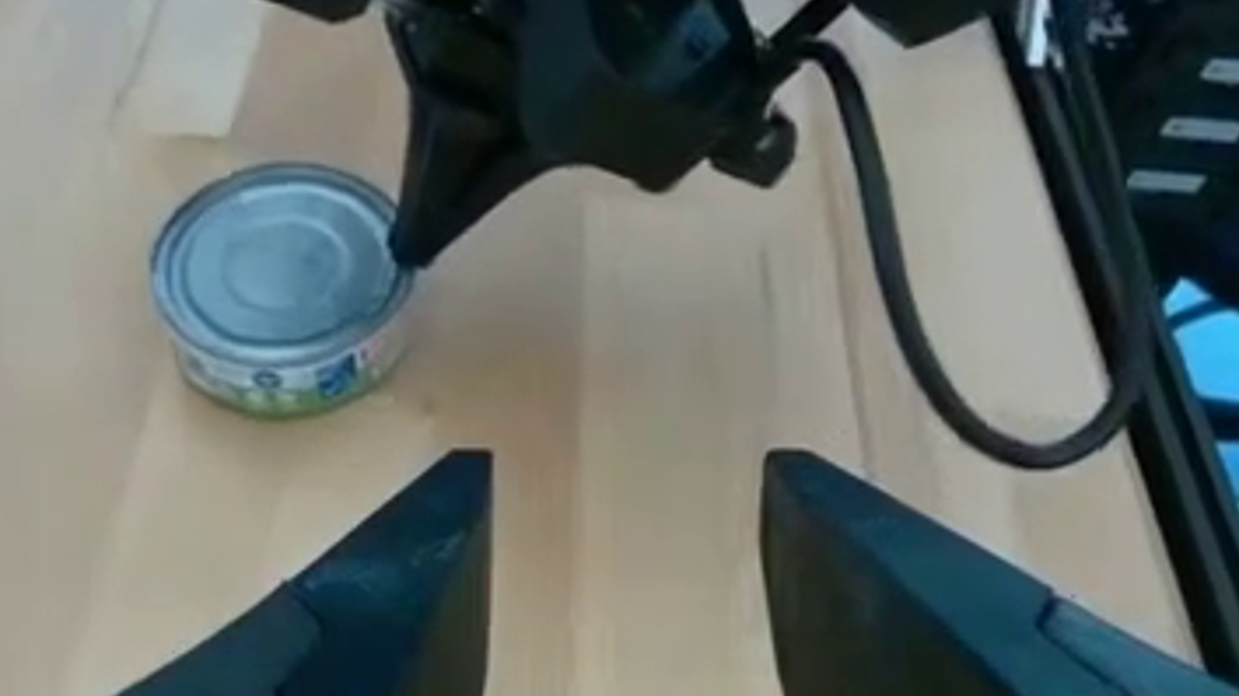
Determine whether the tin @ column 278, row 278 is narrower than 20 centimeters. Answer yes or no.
yes
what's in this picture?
a robot gripper looks down at a light wooden table where another dark robot arm is touching a short round can.
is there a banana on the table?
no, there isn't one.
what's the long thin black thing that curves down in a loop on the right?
it's a black cable.
